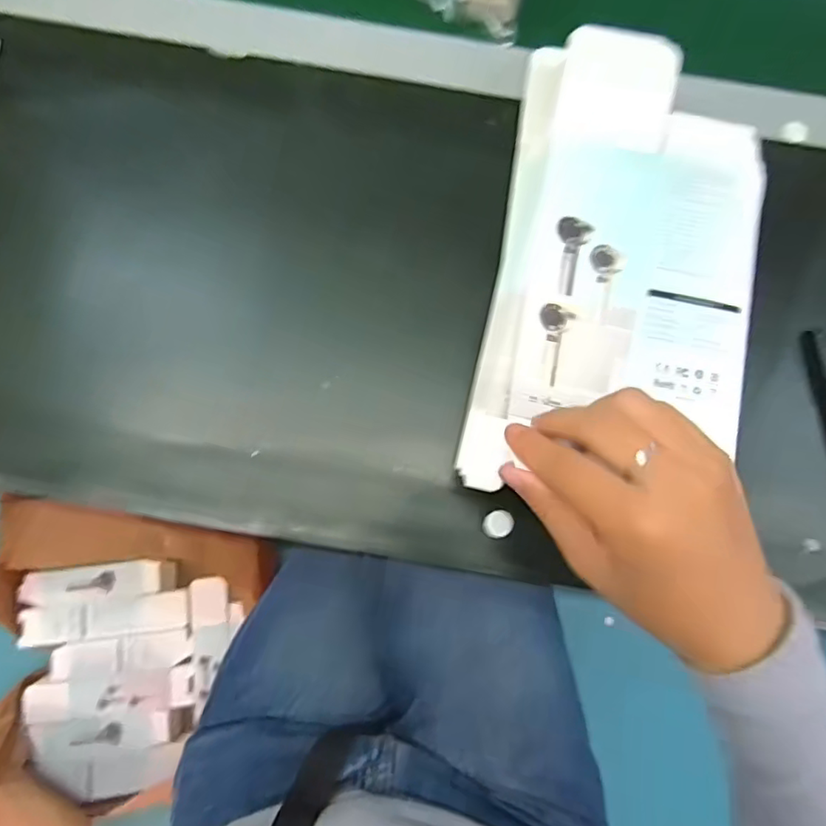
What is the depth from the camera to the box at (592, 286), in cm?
31.4
